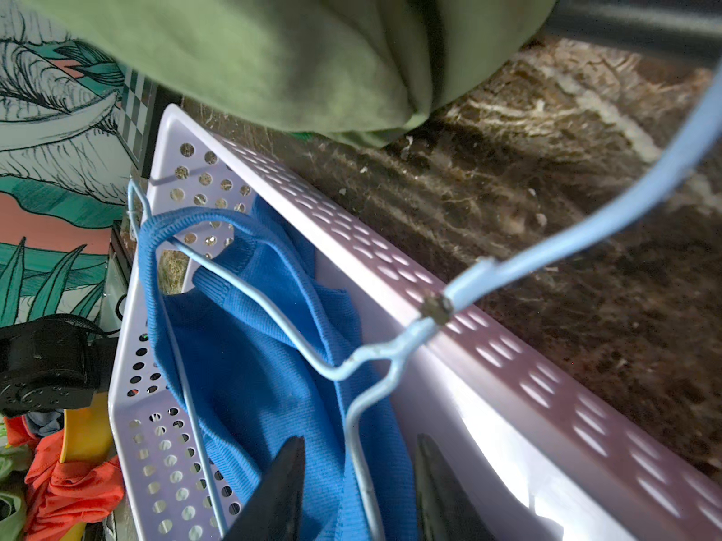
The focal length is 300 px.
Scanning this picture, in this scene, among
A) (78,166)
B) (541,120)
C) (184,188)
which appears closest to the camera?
(541,120)

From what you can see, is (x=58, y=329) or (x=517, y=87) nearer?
(x=517, y=87)

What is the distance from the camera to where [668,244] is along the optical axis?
107mm

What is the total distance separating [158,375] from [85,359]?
0.444 ft

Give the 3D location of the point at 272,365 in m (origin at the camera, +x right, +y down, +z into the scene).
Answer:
(-0.053, 0.053, 0.177)

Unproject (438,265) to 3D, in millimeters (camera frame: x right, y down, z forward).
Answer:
(40, -2, 159)

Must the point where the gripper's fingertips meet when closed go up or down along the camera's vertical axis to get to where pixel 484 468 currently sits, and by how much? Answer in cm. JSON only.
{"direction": "down", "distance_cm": 3.1}

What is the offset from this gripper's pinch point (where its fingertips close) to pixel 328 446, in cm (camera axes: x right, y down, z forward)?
(-1.5, 3.2, 6.0)

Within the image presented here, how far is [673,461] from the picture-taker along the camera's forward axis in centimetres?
9.6

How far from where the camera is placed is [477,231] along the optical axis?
0.15 m

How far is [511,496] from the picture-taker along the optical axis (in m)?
0.13

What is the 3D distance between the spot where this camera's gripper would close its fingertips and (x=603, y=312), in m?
0.10

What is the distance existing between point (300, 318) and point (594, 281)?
0.436 feet

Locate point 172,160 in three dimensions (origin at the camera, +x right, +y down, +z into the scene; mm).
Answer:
(-122, -66, 195)

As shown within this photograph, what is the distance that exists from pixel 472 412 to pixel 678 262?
9.3 centimetres

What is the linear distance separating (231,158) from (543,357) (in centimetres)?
15.9

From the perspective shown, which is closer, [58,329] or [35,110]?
[58,329]

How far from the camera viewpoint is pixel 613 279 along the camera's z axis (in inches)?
4.53

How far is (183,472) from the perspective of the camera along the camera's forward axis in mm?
248

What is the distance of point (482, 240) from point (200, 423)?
177 mm

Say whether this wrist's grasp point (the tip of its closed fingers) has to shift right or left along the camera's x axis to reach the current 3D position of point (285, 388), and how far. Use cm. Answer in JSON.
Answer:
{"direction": "left", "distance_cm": 4.2}

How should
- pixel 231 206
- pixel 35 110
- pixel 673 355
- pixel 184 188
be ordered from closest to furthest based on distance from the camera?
pixel 673 355, pixel 184 188, pixel 231 206, pixel 35 110

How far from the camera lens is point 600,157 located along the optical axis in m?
0.12

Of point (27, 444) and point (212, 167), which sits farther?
point (27, 444)

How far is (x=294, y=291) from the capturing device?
17.1 centimetres

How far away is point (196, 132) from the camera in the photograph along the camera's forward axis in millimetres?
161
